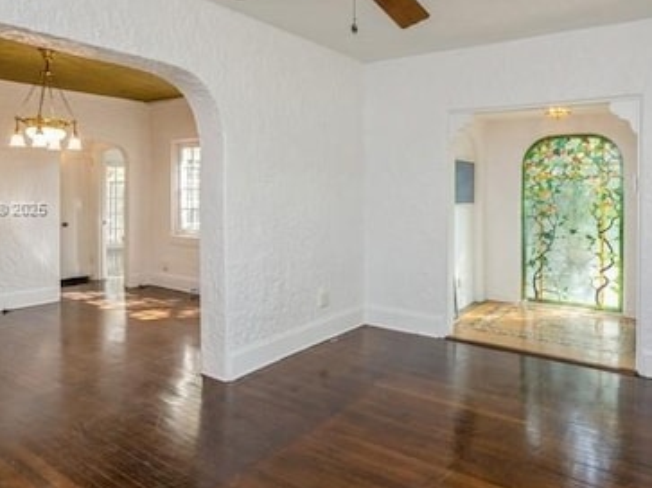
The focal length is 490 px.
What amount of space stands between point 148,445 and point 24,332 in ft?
9.85

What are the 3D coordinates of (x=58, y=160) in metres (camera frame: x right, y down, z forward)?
(-3.25, -1.06, 6.45)

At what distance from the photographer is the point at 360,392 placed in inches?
132

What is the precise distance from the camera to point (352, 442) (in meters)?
2.71

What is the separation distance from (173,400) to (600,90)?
147 inches

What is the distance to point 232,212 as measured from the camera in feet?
11.8

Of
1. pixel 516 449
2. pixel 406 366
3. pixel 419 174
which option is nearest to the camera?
pixel 516 449

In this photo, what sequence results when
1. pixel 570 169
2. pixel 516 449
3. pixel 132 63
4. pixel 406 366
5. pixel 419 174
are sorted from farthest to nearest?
pixel 570 169 > pixel 419 174 > pixel 406 366 > pixel 132 63 > pixel 516 449

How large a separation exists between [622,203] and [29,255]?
22.5ft

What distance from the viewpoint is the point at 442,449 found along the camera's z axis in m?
2.59

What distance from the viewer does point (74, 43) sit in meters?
2.71

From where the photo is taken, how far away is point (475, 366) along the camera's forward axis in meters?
3.72

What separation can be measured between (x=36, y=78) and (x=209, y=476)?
202 inches

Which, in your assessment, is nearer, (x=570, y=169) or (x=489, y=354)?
(x=489, y=354)

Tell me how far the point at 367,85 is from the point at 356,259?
1749 millimetres

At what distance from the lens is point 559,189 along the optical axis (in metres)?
5.47

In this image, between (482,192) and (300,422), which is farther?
(482,192)

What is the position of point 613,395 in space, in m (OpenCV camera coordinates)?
(1.92, 1.01, 3.09)

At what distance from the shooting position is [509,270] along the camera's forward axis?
5939mm

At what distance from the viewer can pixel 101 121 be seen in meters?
6.74

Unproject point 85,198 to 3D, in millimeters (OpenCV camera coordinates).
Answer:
(-3812, -776, 8413)

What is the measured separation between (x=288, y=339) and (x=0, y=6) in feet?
9.18

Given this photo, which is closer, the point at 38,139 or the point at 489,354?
the point at 489,354
